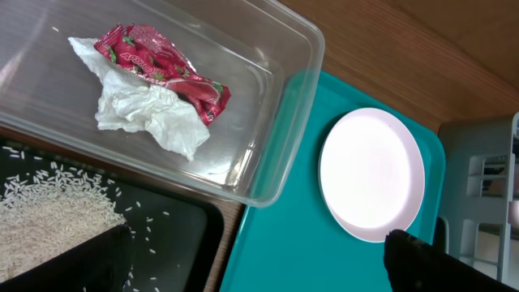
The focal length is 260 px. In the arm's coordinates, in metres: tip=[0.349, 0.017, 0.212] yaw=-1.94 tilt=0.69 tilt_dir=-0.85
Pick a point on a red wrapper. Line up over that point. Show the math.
Red wrapper: pixel (132, 45)
Going straight down, the gripper lands at: (189, 202)
Error right in the image ≈ -0.067 m
Error up in the image ≈ 0.150 m
Image right, in the arm's axes = (cos(yaw), sin(yaw)) = (cos(-1.94), sin(-1.94)) = (-0.361, -0.933)
Image up, in the arm's axes = (-sin(yaw), cos(yaw)) = (0.933, -0.361)
Move = error right × image right + error up × image up = -0.067 × (-0.361, -0.933) + 0.150 × (0.933, -0.361) = (0.164, 0.008) m
Goal = tip + move = (0.349, 0.017) + (0.164, 0.008) = (0.513, 0.025) m
Distance to move = √(0.164² + 0.008²) = 0.164 m
Already lined up (within 0.02 m)? 0.164 ≥ 0.02, so no
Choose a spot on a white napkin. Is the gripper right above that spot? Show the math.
White napkin: pixel (141, 106)
Going straight down, the gripper lands at: (189, 202)
Error right in the image ≈ -0.055 m
Error up in the image ≈ 0.095 m
Image right, in the arm's axes = (cos(yaw), sin(yaw)) = (cos(-1.94), sin(-1.94)) = (-0.361, -0.933)
Image up, in the arm's axes = (-sin(yaw), cos(yaw)) = (0.933, -0.361)
Move = error right × image right + error up × image up = -0.055 × (-0.361, -0.933) + 0.095 × (0.933, -0.361) = (0.108, 0.017) m
Goal = tip + move = (0.349, 0.017) + (0.108, 0.017) = (0.457, 0.034) m
Distance to move = √(0.108² + 0.017²) = 0.109 m
Lined up (within 0.02 m)? 0.109 ≥ 0.02, so no
